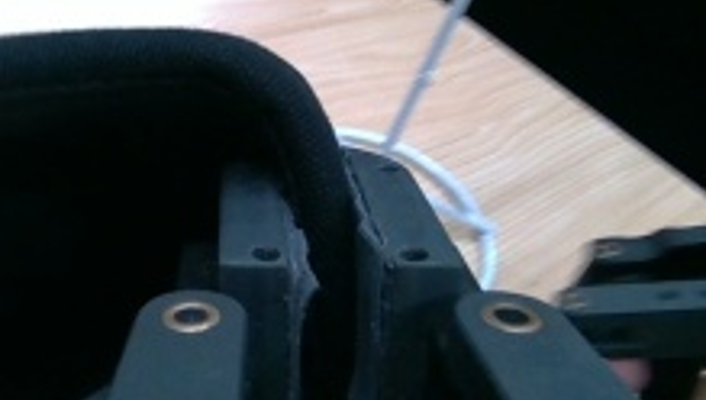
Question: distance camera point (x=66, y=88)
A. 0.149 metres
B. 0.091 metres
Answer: B.

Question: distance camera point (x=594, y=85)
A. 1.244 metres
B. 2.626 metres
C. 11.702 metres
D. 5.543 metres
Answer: A.

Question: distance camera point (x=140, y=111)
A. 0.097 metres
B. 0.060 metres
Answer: A.

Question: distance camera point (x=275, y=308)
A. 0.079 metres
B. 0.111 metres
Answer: A.

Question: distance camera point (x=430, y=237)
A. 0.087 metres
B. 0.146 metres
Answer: A.

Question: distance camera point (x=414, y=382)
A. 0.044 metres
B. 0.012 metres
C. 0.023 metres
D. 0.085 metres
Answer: D.

